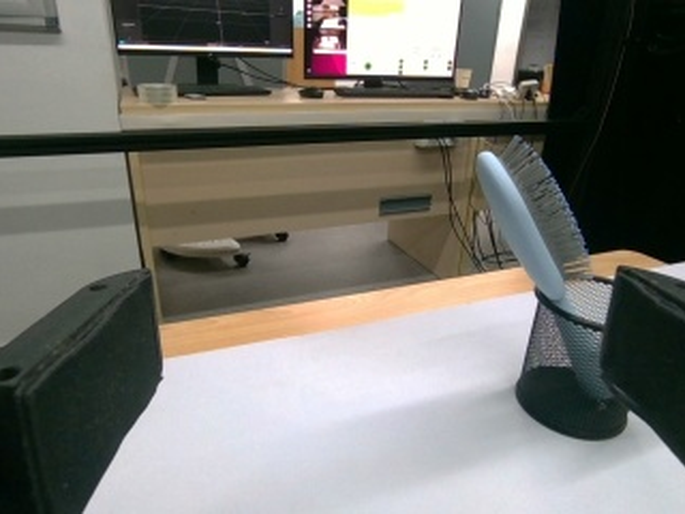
Which one's nearer, the cup at (564, 363) or the wooden desk at (305, 183)?
Answer:
cup
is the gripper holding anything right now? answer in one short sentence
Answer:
no, the gripper is open and isn't holding anything.
Estimate the real-world distance between the wooden desk at (305, 183) and point (615, 465). Answer in m.
Answer:
1.29
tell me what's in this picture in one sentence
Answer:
a blue hairbrush stands in a black mesh holder on a white-covered table between two dark gripper jaws, with a desk and two monitors in the background.
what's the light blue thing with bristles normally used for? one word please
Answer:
brushing
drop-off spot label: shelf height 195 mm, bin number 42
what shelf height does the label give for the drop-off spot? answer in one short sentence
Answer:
the label gives a shelf height of 195 mm.
